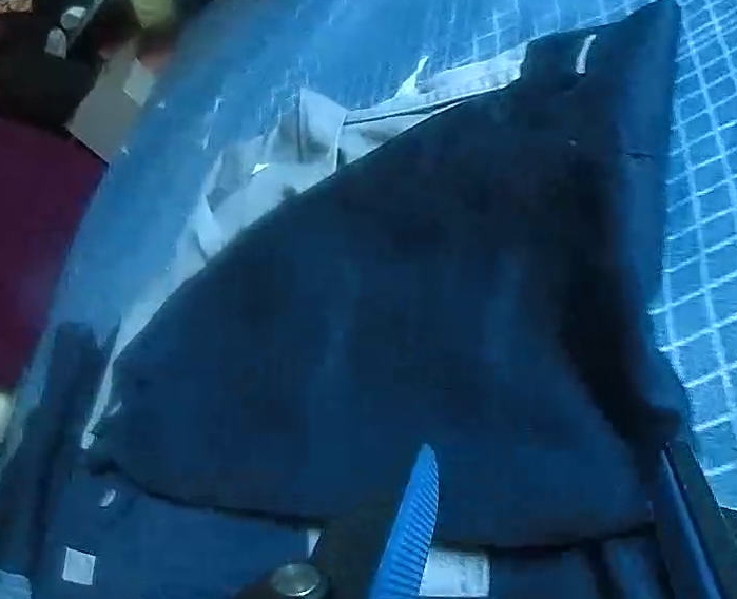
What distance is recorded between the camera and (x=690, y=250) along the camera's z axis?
18.2 cm

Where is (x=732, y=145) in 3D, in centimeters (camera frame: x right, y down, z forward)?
(12.0, -5.3, 18.6)

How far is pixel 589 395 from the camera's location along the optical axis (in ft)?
0.61

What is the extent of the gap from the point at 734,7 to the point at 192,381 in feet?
1.12

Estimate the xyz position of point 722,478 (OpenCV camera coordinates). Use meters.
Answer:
(0.090, 0.048, 0.145)

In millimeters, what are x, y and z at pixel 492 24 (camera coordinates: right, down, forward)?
(64, -154, 332)

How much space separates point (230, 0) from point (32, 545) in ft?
2.80

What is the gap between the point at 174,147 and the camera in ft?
2.25

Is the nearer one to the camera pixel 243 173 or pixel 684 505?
pixel 684 505

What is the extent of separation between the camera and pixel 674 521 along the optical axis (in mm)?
89

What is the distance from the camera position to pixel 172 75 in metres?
0.98

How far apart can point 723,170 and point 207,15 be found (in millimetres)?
1088

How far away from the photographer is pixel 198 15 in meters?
1.15

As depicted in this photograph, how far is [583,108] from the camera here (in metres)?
0.24

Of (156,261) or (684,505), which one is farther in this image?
(156,261)

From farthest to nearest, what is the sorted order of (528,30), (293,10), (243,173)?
(293,10) → (243,173) → (528,30)

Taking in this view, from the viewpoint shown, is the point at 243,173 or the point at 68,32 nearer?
the point at 243,173

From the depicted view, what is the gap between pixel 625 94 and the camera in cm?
22.2

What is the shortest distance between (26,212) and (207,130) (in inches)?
27.71

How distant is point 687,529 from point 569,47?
0.24 m

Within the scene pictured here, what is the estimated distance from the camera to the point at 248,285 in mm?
364

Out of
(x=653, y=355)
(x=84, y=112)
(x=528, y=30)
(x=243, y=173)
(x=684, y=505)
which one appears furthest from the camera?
(x=84, y=112)

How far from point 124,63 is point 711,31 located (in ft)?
3.97
